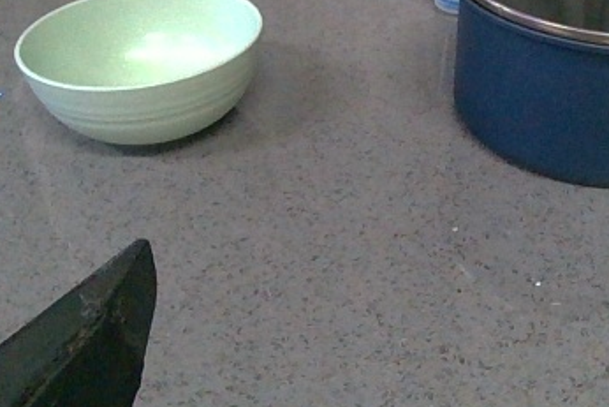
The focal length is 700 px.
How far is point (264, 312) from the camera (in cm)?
29.3
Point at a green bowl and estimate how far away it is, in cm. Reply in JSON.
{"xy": [131, 66], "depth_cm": 44.6}
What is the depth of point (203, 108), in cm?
37.2
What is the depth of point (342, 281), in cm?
30.8
